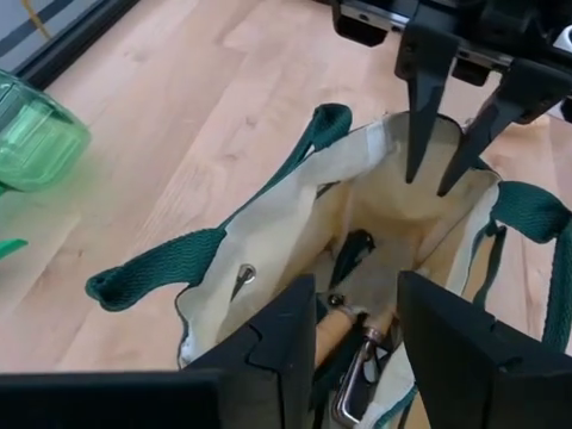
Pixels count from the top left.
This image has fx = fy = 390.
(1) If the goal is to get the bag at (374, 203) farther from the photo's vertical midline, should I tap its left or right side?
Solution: Left.
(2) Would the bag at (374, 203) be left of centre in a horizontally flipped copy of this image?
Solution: Yes.
